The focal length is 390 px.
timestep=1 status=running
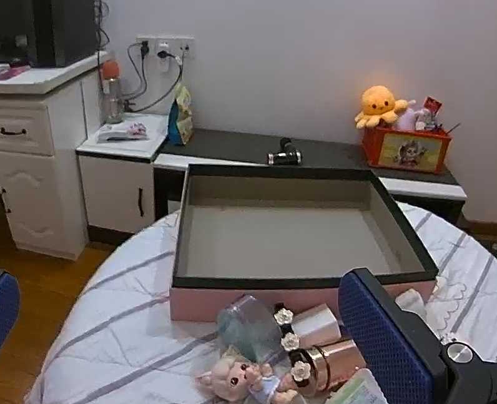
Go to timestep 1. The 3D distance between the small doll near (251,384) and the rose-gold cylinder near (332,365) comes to 6.8 cm.
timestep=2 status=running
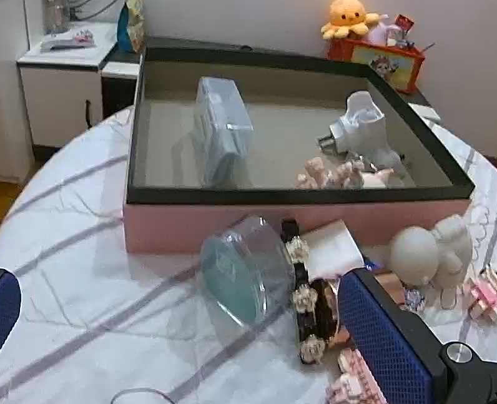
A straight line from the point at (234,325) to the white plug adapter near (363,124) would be 22.8 cm long.
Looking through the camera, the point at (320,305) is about 21.7 cm away.
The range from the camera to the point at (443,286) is 26.8 cm.
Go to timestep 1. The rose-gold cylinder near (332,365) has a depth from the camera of 29.5 cm.
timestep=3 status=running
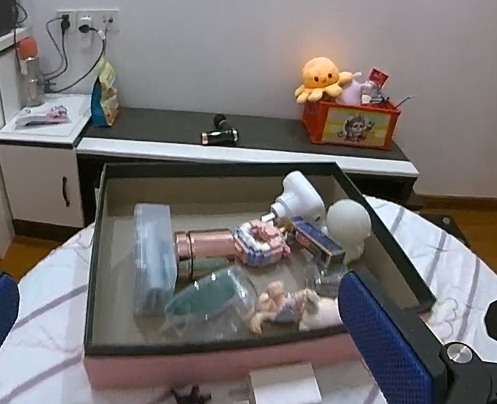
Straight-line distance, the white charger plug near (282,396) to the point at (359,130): 119.2 cm.
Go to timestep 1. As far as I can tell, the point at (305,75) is 145.2 cm from the camera.
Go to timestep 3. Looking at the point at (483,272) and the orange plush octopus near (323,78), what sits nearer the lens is the point at (483,272).
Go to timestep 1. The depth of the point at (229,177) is 54.0 cm.
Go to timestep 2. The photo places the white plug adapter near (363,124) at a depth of 35.5 cm.
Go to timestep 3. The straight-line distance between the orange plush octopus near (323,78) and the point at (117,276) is 109.2 cm.
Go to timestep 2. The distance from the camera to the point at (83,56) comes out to 106.7 cm.
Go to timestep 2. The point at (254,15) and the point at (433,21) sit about 74.8 cm from each other.
